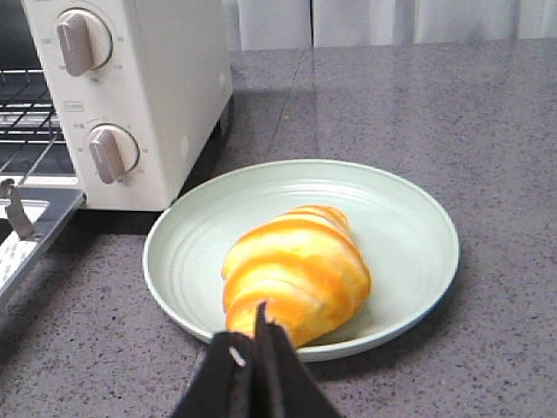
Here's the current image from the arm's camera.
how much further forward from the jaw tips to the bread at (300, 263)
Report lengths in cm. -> Approx. 17.6cm.
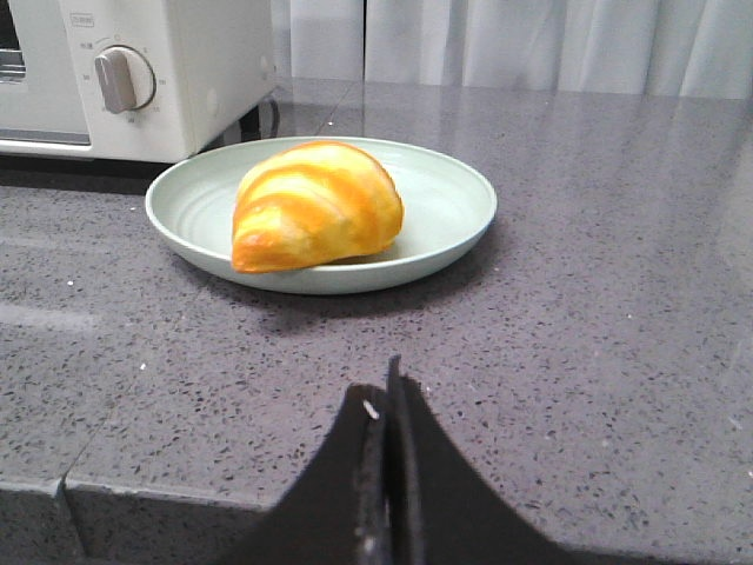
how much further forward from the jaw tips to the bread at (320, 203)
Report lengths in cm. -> Approx. 14.6cm.
